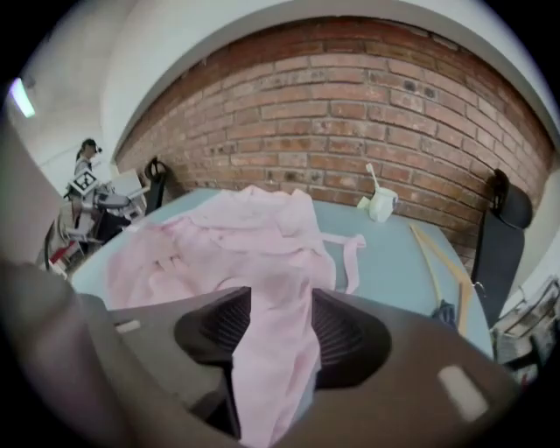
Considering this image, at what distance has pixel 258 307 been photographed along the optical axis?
0.565 feet

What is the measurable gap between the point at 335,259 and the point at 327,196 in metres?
0.292

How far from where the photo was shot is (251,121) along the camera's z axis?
1.391 feet

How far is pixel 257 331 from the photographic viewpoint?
0.144 meters

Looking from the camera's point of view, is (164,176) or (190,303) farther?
(164,176)

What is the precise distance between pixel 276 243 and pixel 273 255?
0.089 ft

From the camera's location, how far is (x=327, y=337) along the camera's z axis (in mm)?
79

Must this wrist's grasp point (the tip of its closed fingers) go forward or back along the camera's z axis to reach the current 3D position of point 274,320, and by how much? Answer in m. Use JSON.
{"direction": "forward", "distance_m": 0.049}

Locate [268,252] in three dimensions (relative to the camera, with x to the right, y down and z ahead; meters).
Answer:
(-0.027, 0.057, 0.259)

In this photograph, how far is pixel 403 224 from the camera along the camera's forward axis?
34.4cm

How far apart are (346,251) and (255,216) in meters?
0.261

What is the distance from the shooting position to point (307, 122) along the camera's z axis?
1.203ft

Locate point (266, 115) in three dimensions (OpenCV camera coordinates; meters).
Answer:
(-0.055, -0.392, 0.394)

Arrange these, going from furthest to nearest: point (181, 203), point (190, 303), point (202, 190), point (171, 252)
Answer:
point (202, 190), point (181, 203), point (171, 252), point (190, 303)

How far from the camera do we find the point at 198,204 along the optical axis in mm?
524

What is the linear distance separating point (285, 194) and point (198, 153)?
1.780 ft

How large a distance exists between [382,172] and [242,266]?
19.29 inches

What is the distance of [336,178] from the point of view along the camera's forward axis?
0.429 m

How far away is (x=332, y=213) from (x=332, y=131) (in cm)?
26.5

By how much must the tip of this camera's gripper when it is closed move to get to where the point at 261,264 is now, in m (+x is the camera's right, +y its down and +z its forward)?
(-0.032, 0.024, 0.134)

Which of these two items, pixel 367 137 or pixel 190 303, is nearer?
pixel 190 303

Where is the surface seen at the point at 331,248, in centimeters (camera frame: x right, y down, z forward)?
(10.9, 5.5, 27.7)

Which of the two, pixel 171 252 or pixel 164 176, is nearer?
pixel 171 252

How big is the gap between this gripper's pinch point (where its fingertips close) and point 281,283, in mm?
109

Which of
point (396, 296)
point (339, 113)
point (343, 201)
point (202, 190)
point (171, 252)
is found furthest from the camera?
point (202, 190)

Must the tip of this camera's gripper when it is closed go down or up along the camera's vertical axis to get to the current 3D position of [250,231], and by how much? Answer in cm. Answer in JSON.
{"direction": "up", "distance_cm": 3.6}

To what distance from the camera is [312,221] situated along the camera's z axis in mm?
345
